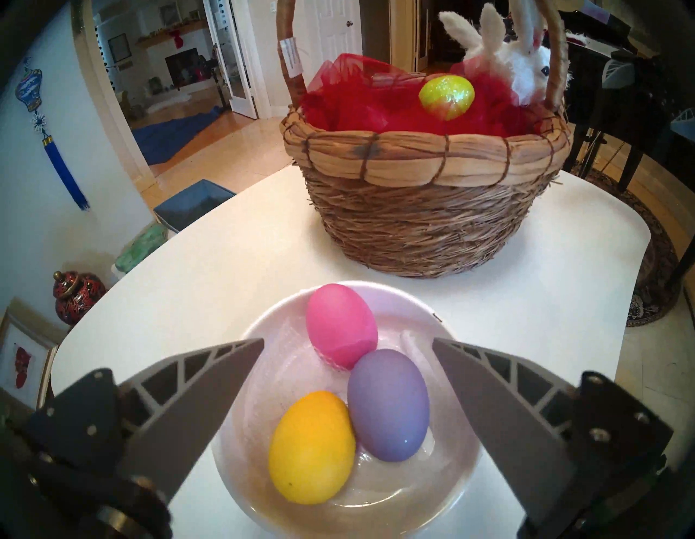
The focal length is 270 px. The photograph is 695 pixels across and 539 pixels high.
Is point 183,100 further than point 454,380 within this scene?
Yes

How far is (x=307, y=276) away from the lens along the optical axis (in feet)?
0.819

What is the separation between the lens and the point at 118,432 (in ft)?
0.149

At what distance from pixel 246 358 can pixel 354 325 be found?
6.5cm

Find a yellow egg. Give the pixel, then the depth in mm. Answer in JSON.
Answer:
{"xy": [312, 446], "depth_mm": 108}

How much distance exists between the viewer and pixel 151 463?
0.164ft

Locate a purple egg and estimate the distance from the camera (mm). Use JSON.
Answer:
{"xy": [388, 404], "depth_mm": 118}

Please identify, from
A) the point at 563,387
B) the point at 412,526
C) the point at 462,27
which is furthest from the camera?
the point at 462,27

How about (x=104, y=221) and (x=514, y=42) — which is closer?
(x=514, y=42)

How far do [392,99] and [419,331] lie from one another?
24.9cm

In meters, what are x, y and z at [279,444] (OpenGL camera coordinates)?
(-0.031, -0.079, -0.112)

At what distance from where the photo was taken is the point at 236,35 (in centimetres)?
243.5

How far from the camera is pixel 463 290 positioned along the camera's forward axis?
22.6 centimetres

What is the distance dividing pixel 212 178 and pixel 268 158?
509 mm

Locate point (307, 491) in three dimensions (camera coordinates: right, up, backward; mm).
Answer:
(-16, -93, -98)

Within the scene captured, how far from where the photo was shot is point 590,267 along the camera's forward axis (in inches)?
9.00

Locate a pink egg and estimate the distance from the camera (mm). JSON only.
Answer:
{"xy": [340, 330], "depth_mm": 144}

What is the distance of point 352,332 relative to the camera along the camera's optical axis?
145 millimetres

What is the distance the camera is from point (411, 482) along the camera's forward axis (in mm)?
125

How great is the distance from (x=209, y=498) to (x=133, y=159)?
271.8cm
